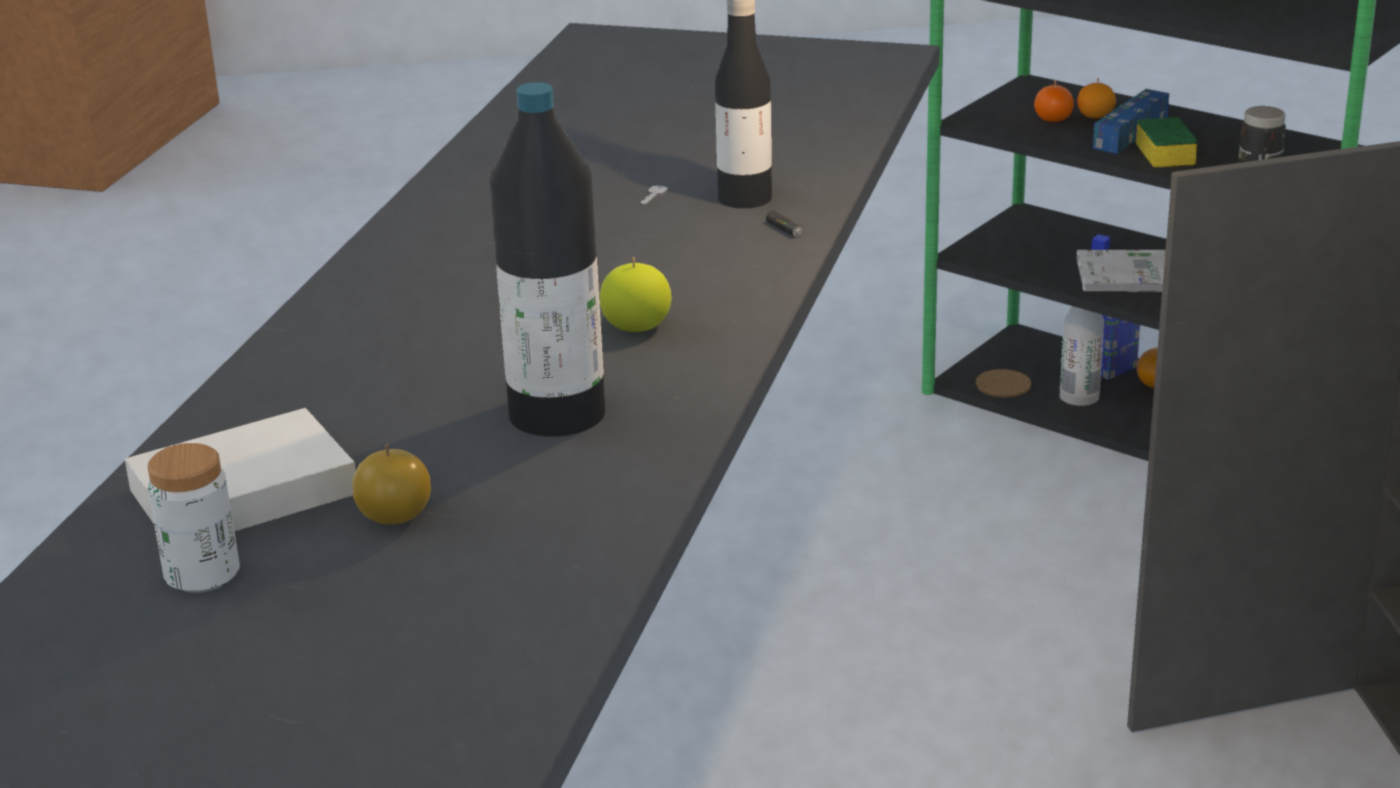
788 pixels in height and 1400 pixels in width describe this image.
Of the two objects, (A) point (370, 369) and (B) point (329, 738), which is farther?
(A) point (370, 369)

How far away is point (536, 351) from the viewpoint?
185.3 cm

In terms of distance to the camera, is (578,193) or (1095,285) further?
(1095,285)

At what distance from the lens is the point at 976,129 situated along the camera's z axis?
10.947 feet

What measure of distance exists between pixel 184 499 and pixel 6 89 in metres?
3.057

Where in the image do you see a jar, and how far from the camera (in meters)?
(192,517), 1.648 meters

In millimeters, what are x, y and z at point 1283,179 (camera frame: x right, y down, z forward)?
(666, -245, 2425)

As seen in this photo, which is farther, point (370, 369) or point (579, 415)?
point (370, 369)

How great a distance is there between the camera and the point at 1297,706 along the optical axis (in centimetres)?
279.5

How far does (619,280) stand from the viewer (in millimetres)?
2038

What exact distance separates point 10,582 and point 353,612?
0.951ft

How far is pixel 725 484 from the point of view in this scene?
10.966 ft

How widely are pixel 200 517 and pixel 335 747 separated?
249mm

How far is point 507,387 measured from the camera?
190.3 centimetres

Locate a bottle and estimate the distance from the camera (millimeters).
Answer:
(743, 114), 2278 millimeters

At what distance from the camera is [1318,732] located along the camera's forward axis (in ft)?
9.008

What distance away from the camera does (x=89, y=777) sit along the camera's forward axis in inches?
58.41

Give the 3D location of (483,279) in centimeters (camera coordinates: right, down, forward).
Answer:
(-22.3, -11.8, 218.8)

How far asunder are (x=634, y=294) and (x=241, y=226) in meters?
2.440
